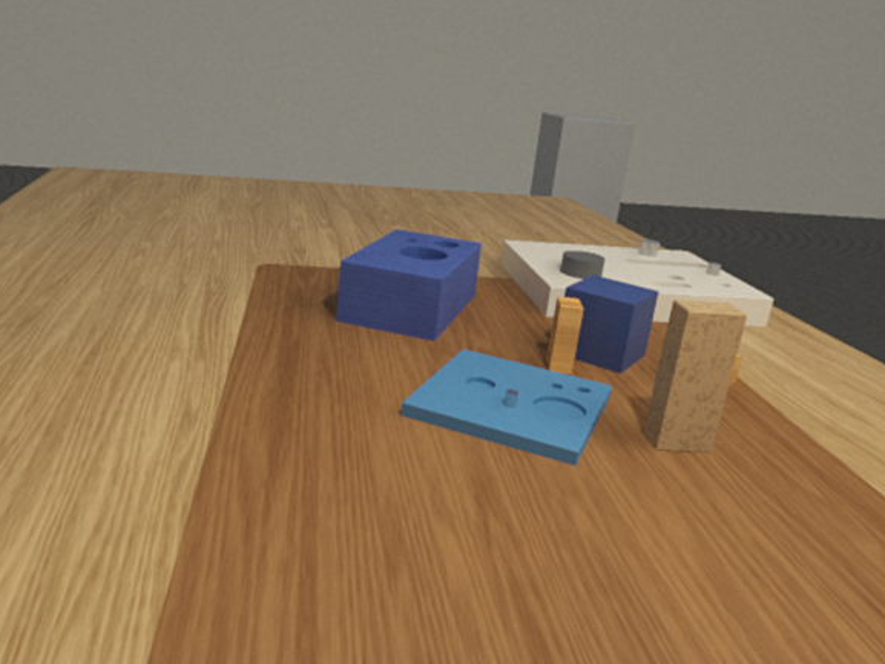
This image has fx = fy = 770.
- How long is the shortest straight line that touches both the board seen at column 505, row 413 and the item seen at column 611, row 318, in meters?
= 0.048
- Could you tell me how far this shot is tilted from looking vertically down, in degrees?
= 70
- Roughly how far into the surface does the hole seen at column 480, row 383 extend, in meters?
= 0.004
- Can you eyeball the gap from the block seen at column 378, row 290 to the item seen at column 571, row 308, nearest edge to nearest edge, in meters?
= 0.085
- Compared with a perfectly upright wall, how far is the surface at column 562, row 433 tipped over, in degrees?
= 90
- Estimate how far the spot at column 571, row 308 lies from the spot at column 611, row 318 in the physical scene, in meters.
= 0.041
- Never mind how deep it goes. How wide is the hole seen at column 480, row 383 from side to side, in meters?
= 0.020
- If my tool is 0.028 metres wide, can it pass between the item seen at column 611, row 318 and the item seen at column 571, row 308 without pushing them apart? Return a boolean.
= False
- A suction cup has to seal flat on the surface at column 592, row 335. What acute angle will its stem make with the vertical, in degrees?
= 90
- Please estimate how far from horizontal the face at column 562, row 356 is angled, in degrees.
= 90
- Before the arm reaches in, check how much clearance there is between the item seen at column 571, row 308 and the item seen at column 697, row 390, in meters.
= 0.089
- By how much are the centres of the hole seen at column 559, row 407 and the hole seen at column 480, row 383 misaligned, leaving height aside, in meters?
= 0.054
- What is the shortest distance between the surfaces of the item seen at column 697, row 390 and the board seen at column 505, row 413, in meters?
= 0.028
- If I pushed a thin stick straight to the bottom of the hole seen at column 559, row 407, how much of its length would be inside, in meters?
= 0.003
